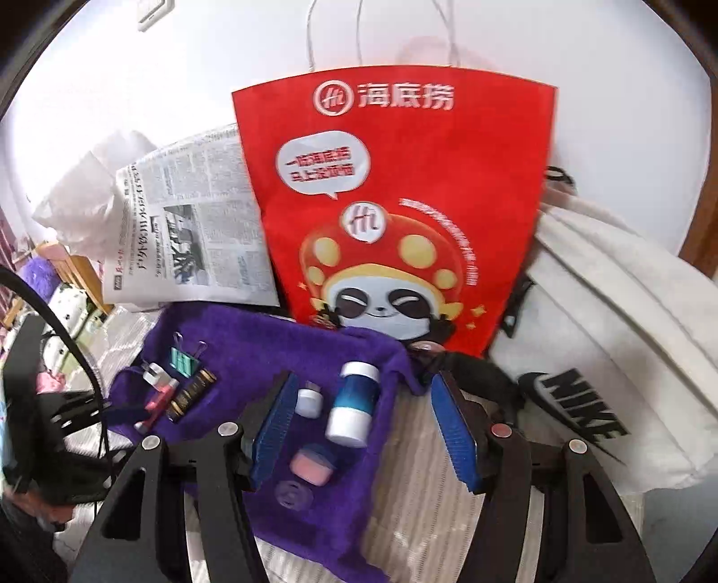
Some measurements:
In this image, the depth of the spot at pixel <419, 191> is roughly 17.8 cm.
In this image, the depth of the spot at pixel <285, 182> is roughly 20.3 cm.
In this image, the depth of the spot at pixel <212, 292> is roughly 30.3 cm.
In this image, the depth of the spot at pixel <291, 443> is roughly 23.2 cm.
In this image, the depth of the spot at pixel <561, 182> is roughly 18.6 cm.
In this image, the depth of the spot at pixel <340, 267> is roughly 24.2 cm.
